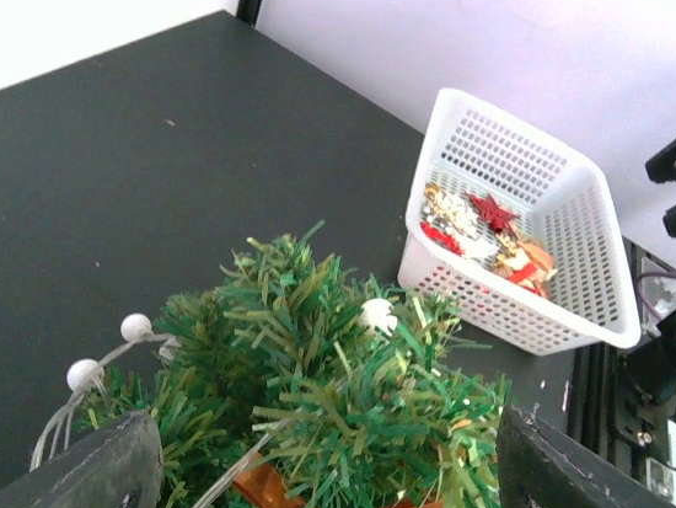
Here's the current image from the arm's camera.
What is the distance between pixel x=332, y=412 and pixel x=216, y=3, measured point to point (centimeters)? Approx. 81.7 cm.
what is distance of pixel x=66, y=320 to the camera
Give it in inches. Approx. 15.0 in.
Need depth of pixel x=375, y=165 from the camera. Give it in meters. Approx. 0.679 m.
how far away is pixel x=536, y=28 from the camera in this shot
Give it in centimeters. Approx. 70.2 cm.
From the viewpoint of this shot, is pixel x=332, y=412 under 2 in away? No.
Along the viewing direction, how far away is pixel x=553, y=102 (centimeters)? Approx. 74.5 cm.
